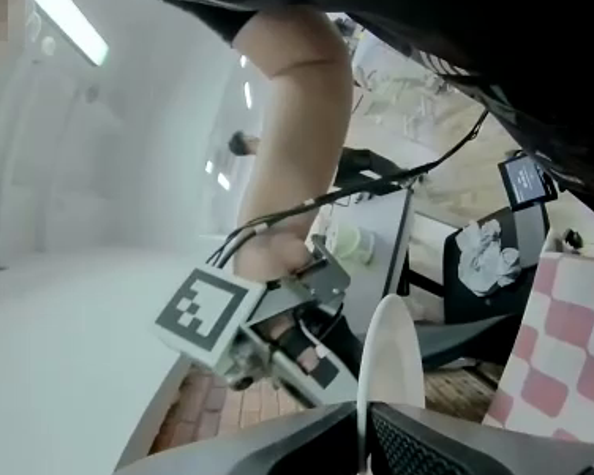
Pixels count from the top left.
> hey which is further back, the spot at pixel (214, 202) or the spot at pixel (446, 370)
spot at pixel (214, 202)
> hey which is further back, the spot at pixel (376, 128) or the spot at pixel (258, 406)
spot at pixel (376, 128)
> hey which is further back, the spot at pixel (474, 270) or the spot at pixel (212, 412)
spot at pixel (474, 270)
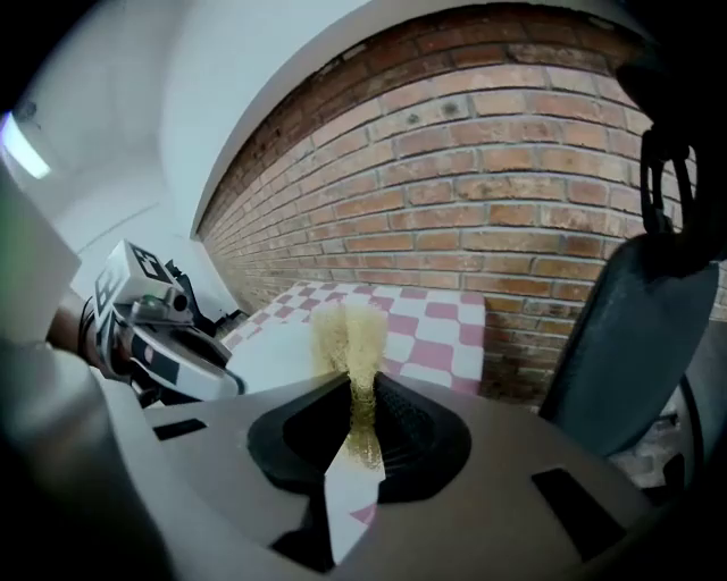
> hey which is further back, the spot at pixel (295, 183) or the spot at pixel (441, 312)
spot at pixel (295, 183)
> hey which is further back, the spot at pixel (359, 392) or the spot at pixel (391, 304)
spot at pixel (391, 304)
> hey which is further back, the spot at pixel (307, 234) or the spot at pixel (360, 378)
spot at pixel (307, 234)
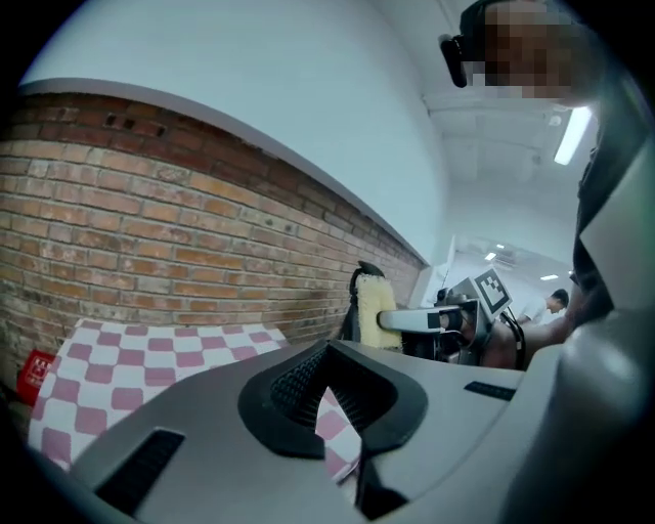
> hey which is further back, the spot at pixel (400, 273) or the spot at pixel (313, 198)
spot at pixel (400, 273)
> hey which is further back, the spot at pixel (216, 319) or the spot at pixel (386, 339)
spot at pixel (216, 319)
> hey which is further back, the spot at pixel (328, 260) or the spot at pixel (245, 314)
spot at pixel (328, 260)
